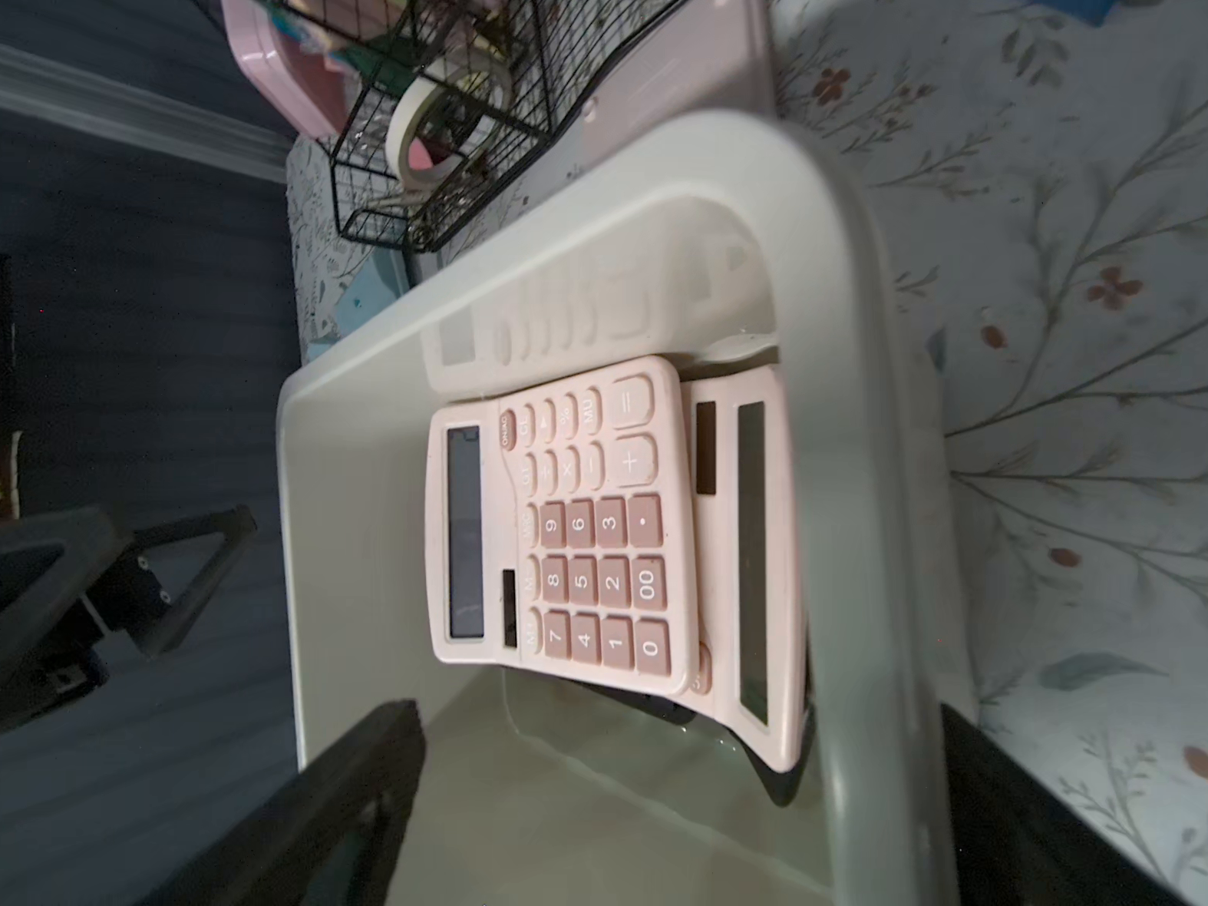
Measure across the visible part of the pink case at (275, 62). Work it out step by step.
Real size ≈ 3.4 cm
Edge pixels: (254, 84), (295, 43)
Apparent size = √((295 − 254)² + (84 − 43)²) = 58 px
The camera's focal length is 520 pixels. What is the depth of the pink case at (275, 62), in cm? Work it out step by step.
Depth = focal length × real size / apparent size = 520 × 3.4 / 58 = 30.5 cm
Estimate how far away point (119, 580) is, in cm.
26.2
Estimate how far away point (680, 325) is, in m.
0.156
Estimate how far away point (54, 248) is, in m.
0.594
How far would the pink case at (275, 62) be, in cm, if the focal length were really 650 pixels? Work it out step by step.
Depth = focal length × real size / apparent size = 650 × 3.4 / 58 = 38.1 cm
